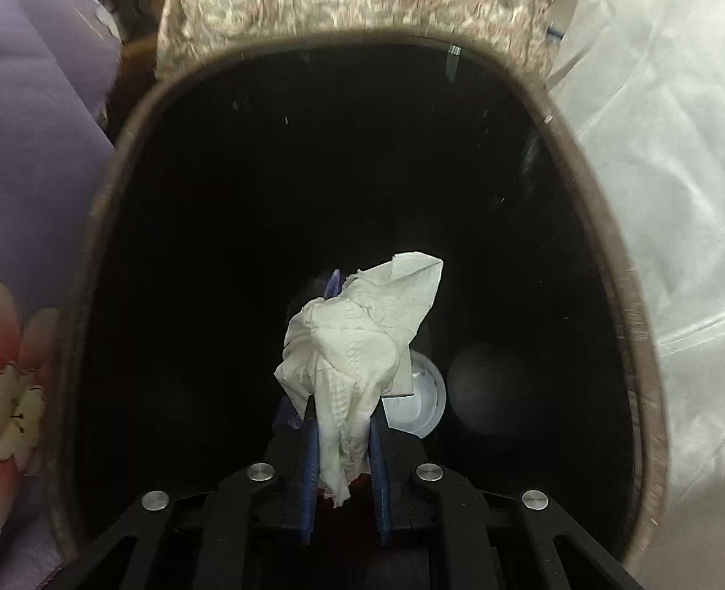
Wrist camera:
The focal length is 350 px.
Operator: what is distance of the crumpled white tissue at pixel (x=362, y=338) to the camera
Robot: 127 mm.
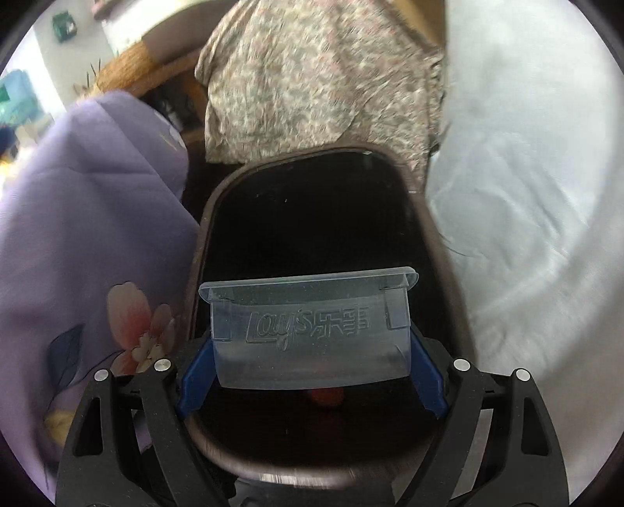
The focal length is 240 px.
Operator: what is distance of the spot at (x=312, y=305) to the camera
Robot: 95 mm.
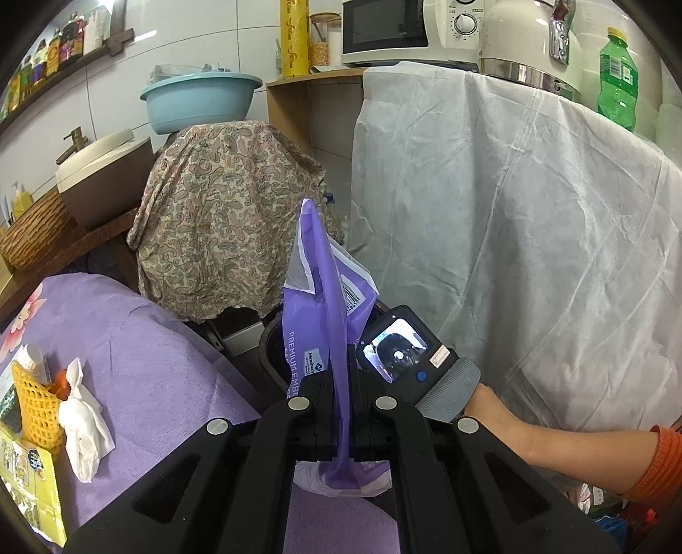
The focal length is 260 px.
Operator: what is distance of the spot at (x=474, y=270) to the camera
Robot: 375 mm.
